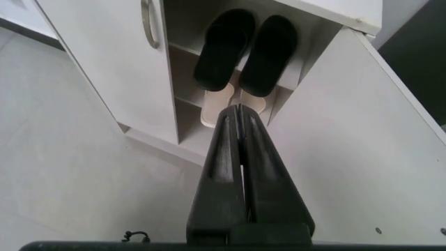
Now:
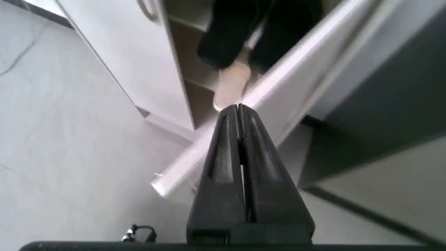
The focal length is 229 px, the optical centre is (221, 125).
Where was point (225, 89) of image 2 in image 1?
[209, 105]
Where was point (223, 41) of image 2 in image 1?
[216, 65]
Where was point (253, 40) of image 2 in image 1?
[241, 64]
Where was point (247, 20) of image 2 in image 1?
[236, 47]
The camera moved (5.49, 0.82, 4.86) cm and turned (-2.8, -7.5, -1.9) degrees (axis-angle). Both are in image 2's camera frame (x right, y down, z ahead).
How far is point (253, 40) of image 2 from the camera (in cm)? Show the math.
Match in image 1: (241, 64)
Lens distortion: small
With the camera's turn undone = (241, 64) rotated by (2.8, 7.5, 1.9) degrees = (275, 52)
Disparity in x = 275 - 253 = 22 px
Pixels from centre = 275 - 221 = 54 px
Depth = (focal length * move right - pixels from centre * move ahead) / disparity = (229 * 5.49 - 54 * 4.86) / 22 = (1257.21 - 262.44) / 22 = 994.77 / 22 = 45.2 cm
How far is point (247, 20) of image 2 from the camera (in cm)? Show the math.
Match in image 1: (236, 47)
Lens distortion: small
With the camera's turn undone = (236, 47) rotated by (2.8, 7.5, 1.9) degrees = (270, 34)
Disparity in x = 270 - 247 = 23 px
Pixels from centre = 270 - 221 = 49 px
Depth = (focal length * move right - pixels from centre * move ahead) / disparity = (229 * 5.49 - 49 * 4.86) / 23 = (1257.21 - 238.14) / 23 = 1019.07 / 23 = 44.3 cm
